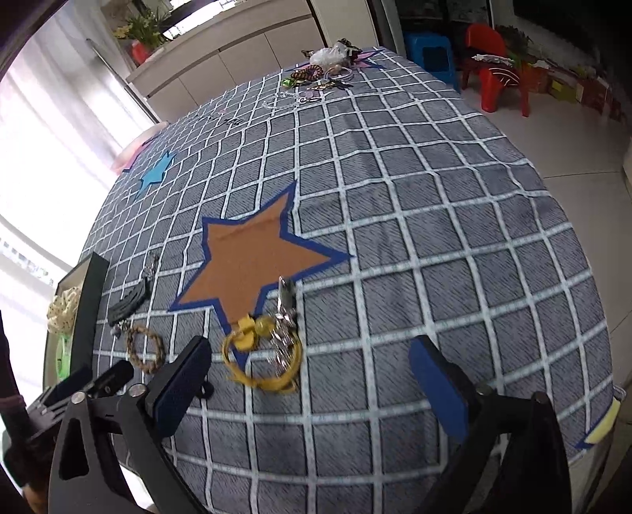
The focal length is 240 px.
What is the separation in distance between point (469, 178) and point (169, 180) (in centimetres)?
39.1

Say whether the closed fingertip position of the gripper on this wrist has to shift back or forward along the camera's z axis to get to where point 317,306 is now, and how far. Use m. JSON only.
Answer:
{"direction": "forward", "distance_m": 0.025}

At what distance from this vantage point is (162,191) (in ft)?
1.01

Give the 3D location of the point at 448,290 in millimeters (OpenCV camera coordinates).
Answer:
(85, 12, 131)

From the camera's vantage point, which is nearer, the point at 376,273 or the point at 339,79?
the point at 376,273

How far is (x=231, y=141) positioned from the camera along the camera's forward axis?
11.87 inches

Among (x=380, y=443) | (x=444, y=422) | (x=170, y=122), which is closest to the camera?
(x=444, y=422)

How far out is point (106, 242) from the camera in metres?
0.32

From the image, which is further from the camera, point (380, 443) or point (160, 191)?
point (160, 191)

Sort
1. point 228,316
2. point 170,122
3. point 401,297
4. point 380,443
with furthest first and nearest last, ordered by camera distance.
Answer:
point 170,122 → point 228,316 → point 401,297 → point 380,443

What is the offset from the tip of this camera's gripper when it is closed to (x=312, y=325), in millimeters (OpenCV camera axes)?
(1, -2, 21)

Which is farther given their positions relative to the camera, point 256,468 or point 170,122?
point 170,122

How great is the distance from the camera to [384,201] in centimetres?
17.3

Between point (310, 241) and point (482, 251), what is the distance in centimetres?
12.5

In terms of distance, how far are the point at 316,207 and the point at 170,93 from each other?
5.256 feet

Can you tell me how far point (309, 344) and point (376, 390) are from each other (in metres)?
0.05

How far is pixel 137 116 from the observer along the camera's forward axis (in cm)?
99.6

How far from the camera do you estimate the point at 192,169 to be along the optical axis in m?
0.30

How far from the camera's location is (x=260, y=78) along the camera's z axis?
0.44 metres

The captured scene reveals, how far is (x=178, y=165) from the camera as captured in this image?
0.33 meters

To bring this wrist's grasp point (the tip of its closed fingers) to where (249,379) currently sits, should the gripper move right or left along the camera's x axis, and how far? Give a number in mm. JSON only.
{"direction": "left", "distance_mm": 39}

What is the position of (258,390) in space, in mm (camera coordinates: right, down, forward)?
(-33, 78, 141)

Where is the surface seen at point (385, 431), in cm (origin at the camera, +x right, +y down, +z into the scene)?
(4.2, 9.0, 10.9)

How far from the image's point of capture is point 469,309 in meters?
0.12

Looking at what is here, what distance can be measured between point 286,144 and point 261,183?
0.06 m

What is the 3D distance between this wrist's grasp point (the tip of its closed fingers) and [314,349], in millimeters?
18

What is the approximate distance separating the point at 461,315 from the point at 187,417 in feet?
0.67
